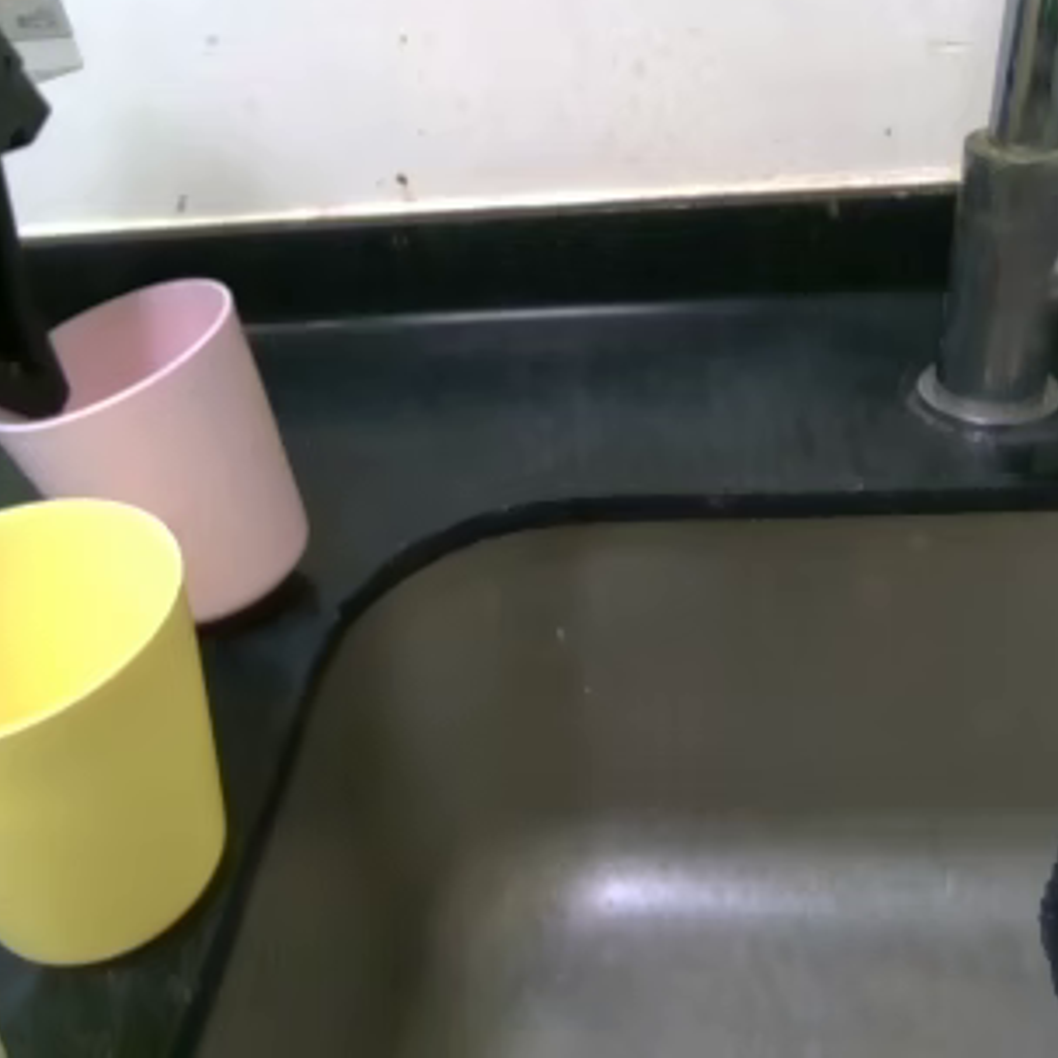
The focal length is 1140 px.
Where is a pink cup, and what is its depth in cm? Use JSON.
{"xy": [158, 443], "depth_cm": 28.8}
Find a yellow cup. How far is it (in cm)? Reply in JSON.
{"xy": [1, 659], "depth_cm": 26.1}
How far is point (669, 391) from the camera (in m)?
0.411
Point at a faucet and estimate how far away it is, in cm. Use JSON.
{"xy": [1038, 255], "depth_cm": 35.6}
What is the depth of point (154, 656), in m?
0.215
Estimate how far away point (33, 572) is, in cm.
26.0
